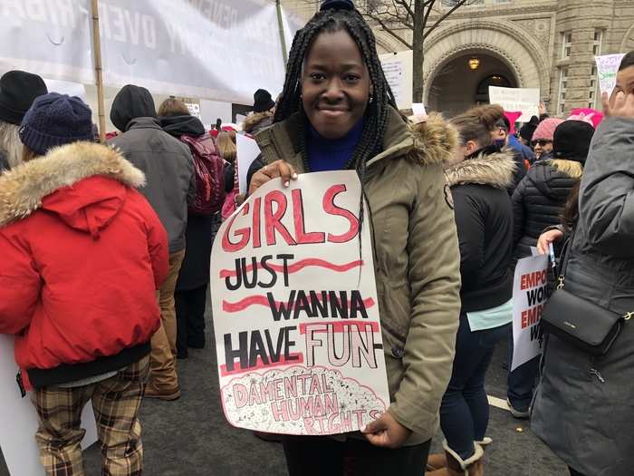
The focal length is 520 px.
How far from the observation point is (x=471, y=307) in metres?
2.52

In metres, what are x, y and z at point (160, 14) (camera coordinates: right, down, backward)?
(-0.98, -1.40, -3.23)

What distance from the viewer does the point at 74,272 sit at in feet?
6.16

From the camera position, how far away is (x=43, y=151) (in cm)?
210

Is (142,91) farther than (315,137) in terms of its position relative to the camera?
Yes

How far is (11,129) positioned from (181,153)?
112cm

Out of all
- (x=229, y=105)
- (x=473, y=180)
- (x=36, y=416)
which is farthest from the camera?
(x=229, y=105)

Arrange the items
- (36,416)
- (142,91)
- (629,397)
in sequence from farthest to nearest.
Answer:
(142,91), (36,416), (629,397)

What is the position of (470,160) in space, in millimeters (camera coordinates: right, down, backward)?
(778, -395, -2617)

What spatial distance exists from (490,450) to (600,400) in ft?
5.41

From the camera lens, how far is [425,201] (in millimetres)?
1430

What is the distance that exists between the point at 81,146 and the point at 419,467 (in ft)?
5.41

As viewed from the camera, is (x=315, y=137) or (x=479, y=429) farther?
(x=479, y=429)

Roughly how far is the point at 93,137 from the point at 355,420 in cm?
169

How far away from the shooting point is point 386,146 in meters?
1.48

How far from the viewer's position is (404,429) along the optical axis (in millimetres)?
1364

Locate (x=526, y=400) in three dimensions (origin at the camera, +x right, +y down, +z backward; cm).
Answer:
(144, 111, -354)

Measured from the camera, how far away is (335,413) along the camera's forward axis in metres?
1.44

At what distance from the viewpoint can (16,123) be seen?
2666 mm

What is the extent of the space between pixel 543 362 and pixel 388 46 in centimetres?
1762

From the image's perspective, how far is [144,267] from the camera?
210 cm

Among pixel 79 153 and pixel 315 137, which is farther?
pixel 79 153

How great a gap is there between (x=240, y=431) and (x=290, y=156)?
2.43 meters
